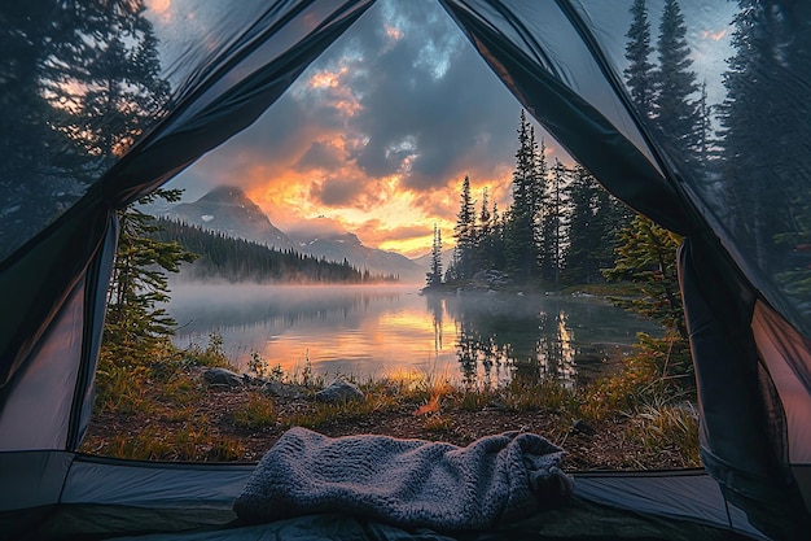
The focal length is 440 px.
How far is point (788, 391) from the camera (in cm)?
112.8
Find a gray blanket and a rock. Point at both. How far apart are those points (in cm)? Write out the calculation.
Gray blanket: pixel (407, 480), depth: about 119.0 cm
Rock: pixel (340, 392), depth: about 248.2 cm
Gap across the image: about 39.2 cm
Depth gap = 248.2 - 119.0 = 129.2 cm
Straight-line distance = sqrt(gap across the image^2 + depth gap^2) = sqrt(39.2^2 + 129.2^2) = 135.0 cm
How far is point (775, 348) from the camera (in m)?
1.140
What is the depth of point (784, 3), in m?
1.142
